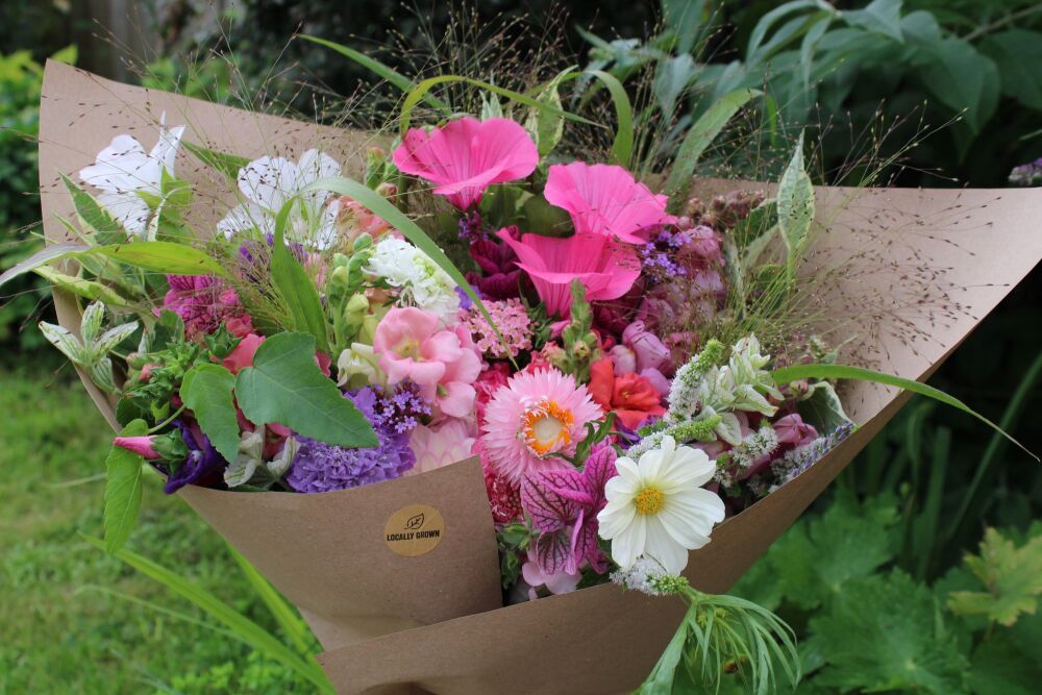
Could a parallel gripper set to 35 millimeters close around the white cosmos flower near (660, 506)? no
